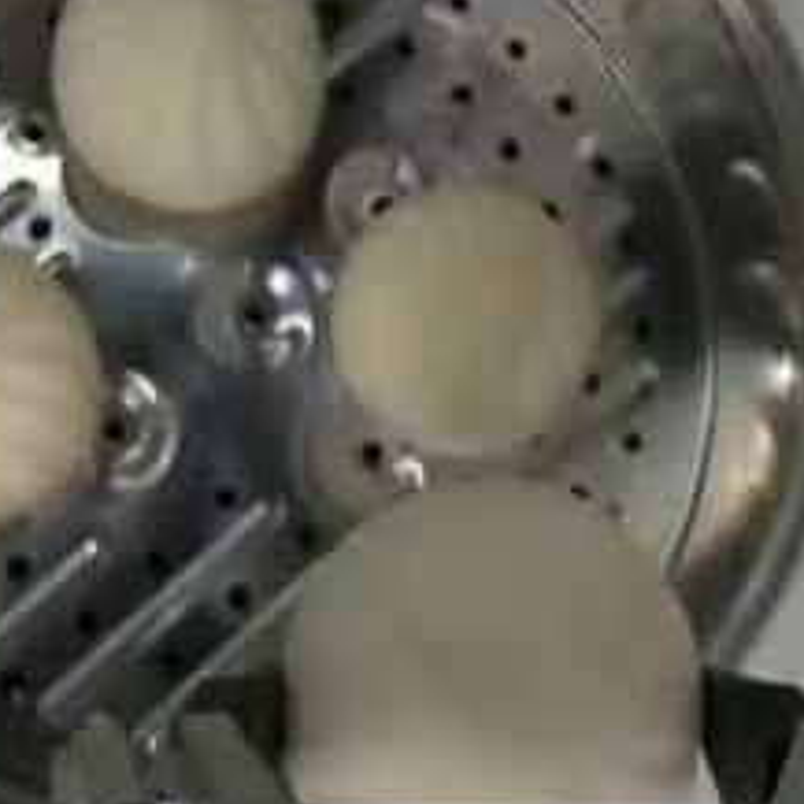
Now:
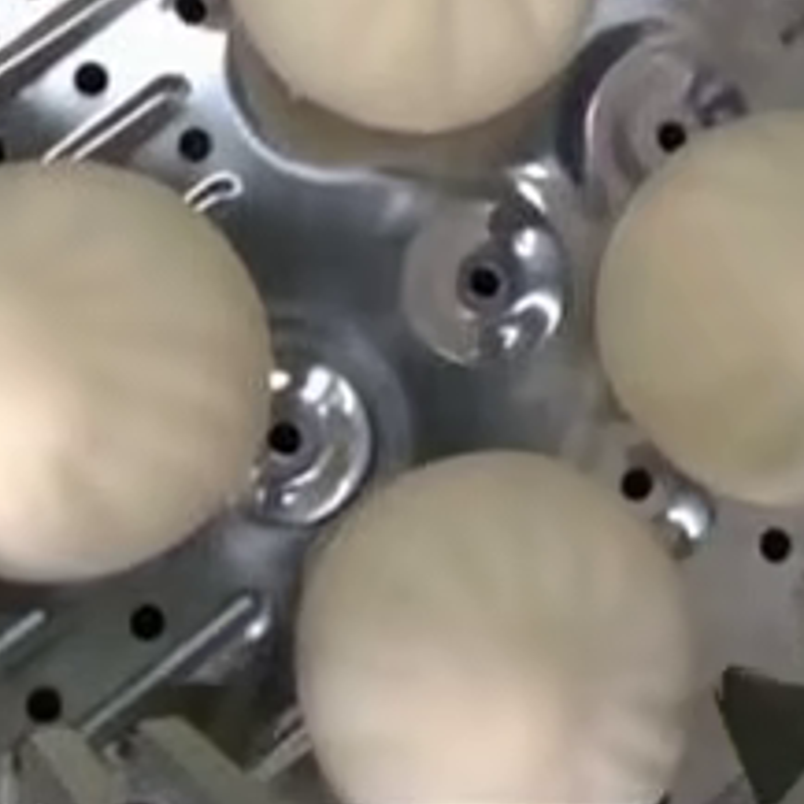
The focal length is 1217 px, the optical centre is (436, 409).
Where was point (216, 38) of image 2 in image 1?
[53, 153]
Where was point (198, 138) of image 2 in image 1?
[42, 223]
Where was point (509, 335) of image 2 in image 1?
[275, 348]
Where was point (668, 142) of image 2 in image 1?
[378, 210]
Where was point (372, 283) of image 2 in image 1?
[172, 319]
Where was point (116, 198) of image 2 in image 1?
out of view
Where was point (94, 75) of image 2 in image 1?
out of view
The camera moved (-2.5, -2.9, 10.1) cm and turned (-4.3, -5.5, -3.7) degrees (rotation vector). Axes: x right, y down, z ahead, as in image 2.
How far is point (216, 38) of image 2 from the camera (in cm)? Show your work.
Same point in image 1: (53, 153)
Lens distortion: small
With the camera's turn undone = (53, 153) rotated by (4.3, 5.5, 3.7) degrees = (192, 43)
Disparity in x = 192 − 216 = -24 px
Pixels from centre = 192 − 436 = -244 px
Depth = (focal length × move right − pixels from centre × move ahead) ÷ disparity = (1217 × (-2.5) − (-244) × 10.1) ÷ (-24) = (-3042.5 − (-2464.4)) ÷ (-24) = -578.1 ÷ (-24) = 24.1 cm
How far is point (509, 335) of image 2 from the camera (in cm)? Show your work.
Same point in image 1: (275, 348)
Lens distortion: small
With the camera's turn undone = (275, 348) rotated by (4.3, 5.5, 3.7) degrees = (399, 250)
Disparity in x = 399 − 509 = -110 px
Pixels from centre = 399 − 436 = -37 px
Depth = (focal length × move right − pixels from centre × move ahead) ÷ disparity = (1217 × (-2.5) − (-37) × 10.1) ÷ (-110) = (-3042.5 − (-373.7)) ÷ (-110) = -2668.8 ÷ (-110) = 24.3 cm
